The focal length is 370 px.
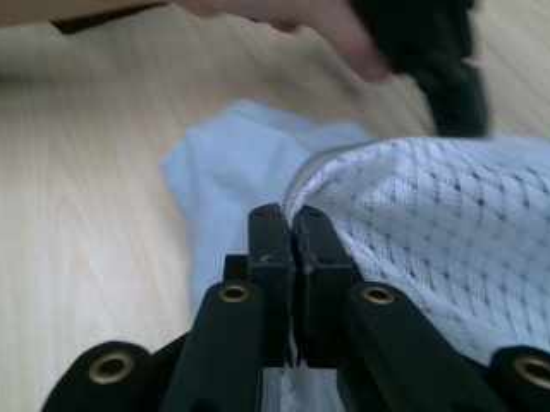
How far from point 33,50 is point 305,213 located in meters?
0.283

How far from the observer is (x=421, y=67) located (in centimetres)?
17.1

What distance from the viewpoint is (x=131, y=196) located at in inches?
8.38

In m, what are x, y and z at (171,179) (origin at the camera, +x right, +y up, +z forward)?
(-0.060, 0.015, 0.211)

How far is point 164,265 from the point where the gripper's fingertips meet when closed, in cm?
10.3

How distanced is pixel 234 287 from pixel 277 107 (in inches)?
7.47

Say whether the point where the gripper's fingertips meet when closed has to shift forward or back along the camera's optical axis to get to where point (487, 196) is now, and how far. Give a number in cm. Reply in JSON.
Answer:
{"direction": "forward", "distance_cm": 2.6}

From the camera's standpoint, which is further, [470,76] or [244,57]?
[244,57]

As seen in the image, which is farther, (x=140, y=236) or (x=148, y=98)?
(x=148, y=98)

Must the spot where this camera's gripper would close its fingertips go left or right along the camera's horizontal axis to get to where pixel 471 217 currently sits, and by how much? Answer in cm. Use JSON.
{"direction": "right", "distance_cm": 7.3}

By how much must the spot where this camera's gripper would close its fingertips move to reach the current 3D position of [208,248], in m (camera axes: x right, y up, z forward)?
(-0.033, -0.015, 0.072)

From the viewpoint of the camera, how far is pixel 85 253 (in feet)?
0.644

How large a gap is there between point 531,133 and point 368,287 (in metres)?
0.220

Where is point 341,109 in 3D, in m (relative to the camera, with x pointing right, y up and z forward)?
(0.042, 0.062, 0.244)

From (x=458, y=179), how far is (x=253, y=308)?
3.95 inches

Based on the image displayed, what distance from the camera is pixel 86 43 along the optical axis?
27.2 centimetres

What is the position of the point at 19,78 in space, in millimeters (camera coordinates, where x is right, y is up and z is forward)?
(-186, 93, 257)

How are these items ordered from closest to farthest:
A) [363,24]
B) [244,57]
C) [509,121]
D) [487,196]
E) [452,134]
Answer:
[487,196] < [363,24] < [452,134] < [509,121] < [244,57]

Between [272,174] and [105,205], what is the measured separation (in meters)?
0.099

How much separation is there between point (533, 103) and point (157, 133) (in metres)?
0.238

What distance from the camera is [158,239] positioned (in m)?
0.201

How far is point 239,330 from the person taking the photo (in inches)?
2.36

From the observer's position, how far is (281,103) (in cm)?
24.5

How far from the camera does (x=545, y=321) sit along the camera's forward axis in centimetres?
17.2

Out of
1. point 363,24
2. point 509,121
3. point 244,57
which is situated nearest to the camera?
point 363,24

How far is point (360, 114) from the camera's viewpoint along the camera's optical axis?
242mm

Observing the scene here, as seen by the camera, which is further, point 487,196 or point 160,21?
point 160,21
